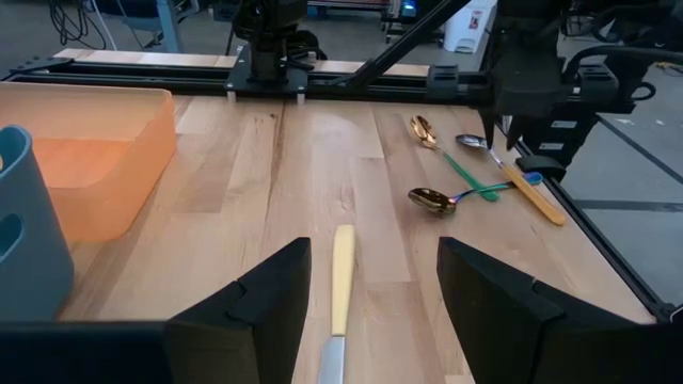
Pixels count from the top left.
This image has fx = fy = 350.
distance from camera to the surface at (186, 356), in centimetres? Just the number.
3.9

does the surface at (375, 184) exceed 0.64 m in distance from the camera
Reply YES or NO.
NO

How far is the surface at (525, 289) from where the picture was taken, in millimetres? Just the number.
70

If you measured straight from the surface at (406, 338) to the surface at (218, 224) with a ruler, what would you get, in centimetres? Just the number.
20.0

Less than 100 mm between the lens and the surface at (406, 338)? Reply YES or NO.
NO

